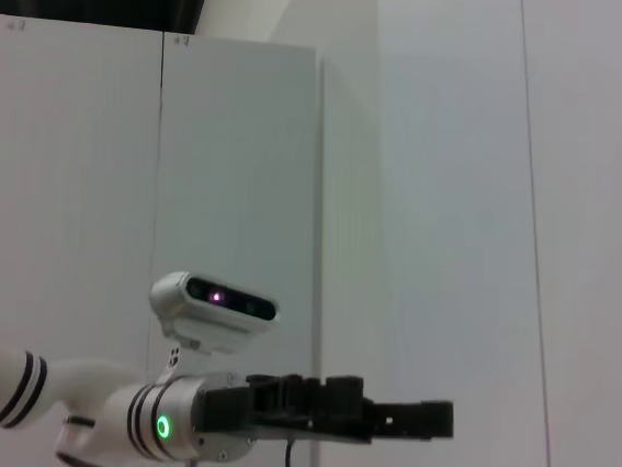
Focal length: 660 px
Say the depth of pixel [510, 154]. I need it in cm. Approximately 76.9 centimeters
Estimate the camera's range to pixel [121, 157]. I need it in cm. Approximately 140.7 centimeters
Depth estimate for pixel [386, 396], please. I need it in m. Approximately 1.069 meters
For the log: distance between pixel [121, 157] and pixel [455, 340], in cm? Approximately 85.3 centimeters
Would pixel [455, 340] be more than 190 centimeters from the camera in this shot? Nope
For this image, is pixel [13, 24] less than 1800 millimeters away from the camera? Yep
